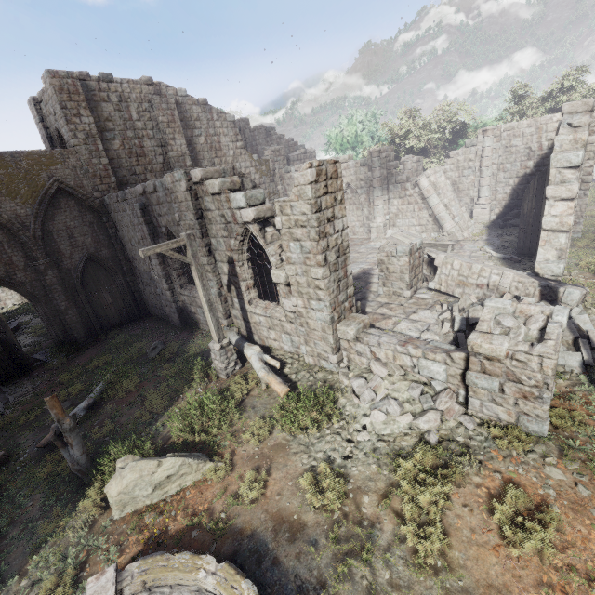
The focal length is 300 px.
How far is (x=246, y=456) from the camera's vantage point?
6672 millimetres

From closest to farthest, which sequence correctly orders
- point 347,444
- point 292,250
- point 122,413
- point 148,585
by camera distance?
point 148,585 < point 347,444 < point 292,250 < point 122,413

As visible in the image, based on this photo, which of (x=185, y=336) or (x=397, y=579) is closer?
(x=397, y=579)

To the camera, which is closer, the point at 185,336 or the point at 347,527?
the point at 347,527

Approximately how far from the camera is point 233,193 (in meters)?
9.12

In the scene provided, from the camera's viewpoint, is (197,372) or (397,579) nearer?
(397,579)

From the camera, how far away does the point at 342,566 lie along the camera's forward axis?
4.30 meters

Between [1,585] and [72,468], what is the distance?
1915mm

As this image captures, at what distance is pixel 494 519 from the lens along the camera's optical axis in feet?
14.7

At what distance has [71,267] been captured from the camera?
52.9ft

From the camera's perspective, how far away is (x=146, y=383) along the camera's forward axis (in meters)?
10.9

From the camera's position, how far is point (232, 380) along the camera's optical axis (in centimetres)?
921

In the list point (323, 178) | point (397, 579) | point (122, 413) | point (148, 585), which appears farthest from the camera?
point (122, 413)

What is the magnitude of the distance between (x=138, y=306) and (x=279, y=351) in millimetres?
12899

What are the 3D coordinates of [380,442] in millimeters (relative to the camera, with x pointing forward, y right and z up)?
(6219, 1739, -3022)

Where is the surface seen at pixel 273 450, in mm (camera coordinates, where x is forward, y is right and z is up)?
(6660, -531, -3424)

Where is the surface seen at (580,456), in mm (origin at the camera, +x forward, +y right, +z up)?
(5184, 4933, -2778)

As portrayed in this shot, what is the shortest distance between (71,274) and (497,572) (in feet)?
65.4

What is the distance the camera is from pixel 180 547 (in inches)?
205

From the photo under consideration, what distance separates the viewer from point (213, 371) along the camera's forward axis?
1003 centimetres

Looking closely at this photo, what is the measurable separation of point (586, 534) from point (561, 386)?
3.32 m

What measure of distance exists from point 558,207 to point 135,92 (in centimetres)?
2158

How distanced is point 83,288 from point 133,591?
1647cm
